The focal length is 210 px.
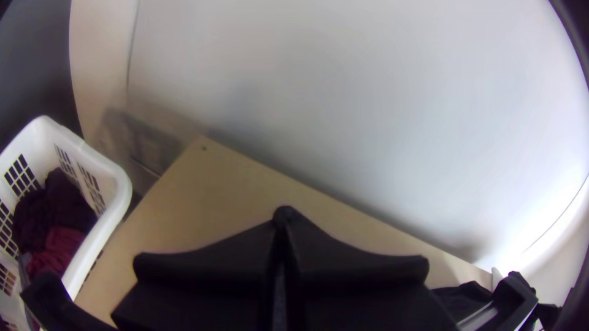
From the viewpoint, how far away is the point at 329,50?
12.77 inches

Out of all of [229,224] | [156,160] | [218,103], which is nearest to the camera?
[229,224]

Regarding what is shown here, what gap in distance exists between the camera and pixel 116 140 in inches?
26.46

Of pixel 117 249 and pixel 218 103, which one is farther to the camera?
pixel 218 103

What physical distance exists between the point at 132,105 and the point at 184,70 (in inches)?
10.75

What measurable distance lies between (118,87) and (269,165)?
56.7 cm

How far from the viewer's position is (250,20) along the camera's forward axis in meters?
0.321

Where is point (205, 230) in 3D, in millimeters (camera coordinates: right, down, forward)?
(-95, 79, 253)

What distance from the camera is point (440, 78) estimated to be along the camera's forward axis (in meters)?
0.284

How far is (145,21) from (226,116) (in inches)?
13.77

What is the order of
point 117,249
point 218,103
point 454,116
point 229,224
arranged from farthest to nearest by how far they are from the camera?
point 218,103 > point 454,116 > point 229,224 > point 117,249

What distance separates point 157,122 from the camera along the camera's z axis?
21.48 inches

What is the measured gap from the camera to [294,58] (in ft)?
1.152

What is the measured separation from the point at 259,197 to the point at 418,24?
40.7 centimetres

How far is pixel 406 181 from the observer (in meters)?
0.446

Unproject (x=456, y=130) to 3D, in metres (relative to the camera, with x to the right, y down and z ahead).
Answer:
(0.378, -0.083, 0.328)

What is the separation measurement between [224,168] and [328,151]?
0.235m

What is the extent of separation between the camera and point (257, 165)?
36.6 cm

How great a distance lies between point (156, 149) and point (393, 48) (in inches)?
27.95

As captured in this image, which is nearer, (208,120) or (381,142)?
(381,142)

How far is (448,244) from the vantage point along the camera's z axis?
543mm

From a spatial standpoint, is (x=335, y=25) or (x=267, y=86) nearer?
(x=335, y=25)

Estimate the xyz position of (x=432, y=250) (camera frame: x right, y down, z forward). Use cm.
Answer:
(36.5, 19.3, 38.0)
